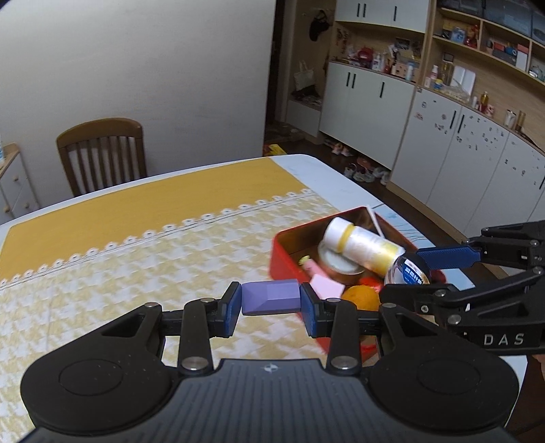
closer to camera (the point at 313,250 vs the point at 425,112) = point at 313,250
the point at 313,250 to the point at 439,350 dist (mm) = 323
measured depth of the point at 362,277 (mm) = 322
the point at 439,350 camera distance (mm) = 55
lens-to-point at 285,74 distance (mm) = 2685
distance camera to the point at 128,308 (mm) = 281
